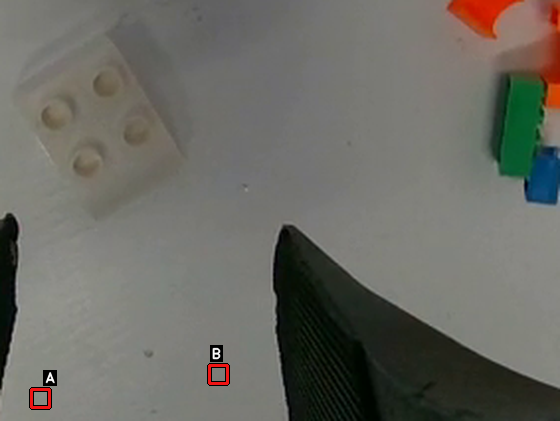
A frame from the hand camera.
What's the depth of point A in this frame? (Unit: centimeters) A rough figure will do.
25 centimeters
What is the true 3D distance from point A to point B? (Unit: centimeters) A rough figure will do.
6 centimeters
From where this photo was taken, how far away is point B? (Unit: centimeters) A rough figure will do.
27 centimeters
